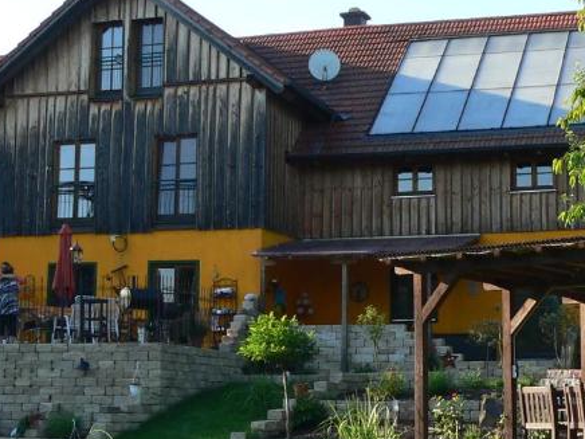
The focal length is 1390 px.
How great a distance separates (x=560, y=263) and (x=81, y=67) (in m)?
17.6

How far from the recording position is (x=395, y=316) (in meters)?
28.3

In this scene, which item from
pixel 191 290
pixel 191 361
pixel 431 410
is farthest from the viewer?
pixel 191 290

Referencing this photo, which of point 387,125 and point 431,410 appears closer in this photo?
point 431,410

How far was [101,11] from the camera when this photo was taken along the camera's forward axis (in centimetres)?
3001

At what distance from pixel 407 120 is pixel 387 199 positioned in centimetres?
177

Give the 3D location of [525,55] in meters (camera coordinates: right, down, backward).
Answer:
(5.07, -3.57, -30.32)

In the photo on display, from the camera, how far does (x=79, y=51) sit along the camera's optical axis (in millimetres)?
30109

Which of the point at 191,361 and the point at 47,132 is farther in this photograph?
the point at 47,132

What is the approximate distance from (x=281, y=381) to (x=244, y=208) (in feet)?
22.5

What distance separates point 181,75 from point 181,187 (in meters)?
2.32

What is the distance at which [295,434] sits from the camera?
18.6m

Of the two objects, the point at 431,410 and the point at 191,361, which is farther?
the point at 191,361

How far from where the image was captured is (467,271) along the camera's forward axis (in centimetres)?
1459

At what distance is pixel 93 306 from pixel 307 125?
695cm

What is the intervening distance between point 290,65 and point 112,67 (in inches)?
189

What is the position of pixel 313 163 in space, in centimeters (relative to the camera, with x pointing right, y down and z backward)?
(44, -118, -2930)

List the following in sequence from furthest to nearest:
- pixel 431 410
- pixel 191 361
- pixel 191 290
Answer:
pixel 191 290, pixel 191 361, pixel 431 410

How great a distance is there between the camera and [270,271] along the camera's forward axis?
93.1ft

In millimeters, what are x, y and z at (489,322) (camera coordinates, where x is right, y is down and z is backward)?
(3357, 1764, -23708)

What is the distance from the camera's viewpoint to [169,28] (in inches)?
1154

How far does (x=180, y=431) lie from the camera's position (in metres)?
20.6

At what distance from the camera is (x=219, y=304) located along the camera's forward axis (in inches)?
1082
